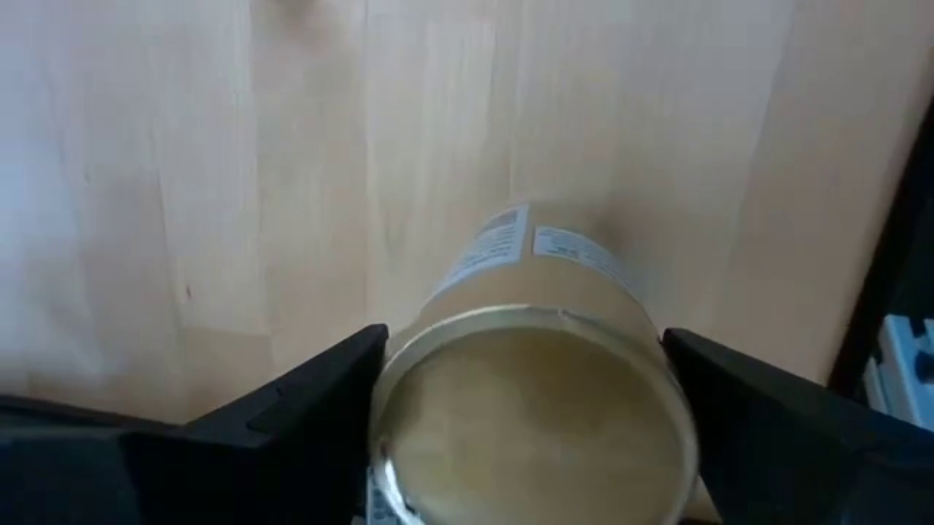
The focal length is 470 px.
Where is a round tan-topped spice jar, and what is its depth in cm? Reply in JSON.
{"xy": [531, 409], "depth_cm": 7.9}
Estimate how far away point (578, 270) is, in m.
0.09
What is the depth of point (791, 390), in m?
0.07
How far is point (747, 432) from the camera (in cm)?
7.6
